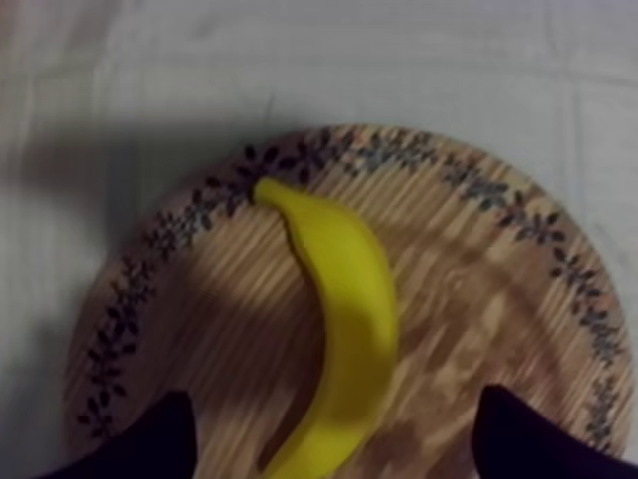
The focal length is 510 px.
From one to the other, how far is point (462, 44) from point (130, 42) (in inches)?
8.27

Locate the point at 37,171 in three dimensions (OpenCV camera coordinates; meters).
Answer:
(-0.171, -0.042, 0.274)

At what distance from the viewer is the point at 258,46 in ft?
0.955

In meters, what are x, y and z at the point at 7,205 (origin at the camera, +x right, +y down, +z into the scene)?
(-0.192, -0.021, 0.271)

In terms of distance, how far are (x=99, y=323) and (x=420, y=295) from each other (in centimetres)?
18.5

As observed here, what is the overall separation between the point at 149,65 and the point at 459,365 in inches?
10.18

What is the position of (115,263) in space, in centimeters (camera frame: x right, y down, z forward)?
(-11.5, 1.3, 27.1)

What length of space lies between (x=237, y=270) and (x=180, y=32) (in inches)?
5.89

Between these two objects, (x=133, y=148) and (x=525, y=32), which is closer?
(x=133, y=148)

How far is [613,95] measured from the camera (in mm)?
311

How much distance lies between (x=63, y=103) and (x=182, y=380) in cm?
18.2

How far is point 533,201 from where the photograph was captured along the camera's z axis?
28.4cm

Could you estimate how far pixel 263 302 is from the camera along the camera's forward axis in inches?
11.04

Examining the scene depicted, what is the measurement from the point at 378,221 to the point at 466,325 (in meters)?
0.081

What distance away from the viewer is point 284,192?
27.5 centimetres

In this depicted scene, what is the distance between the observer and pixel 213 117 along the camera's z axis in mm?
286

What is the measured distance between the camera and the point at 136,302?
271 millimetres

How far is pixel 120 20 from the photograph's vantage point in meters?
0.282

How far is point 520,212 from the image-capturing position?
283 mm

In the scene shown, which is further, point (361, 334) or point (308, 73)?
point (308, 73)

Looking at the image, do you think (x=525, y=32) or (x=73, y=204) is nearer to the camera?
(x=73, y=204)
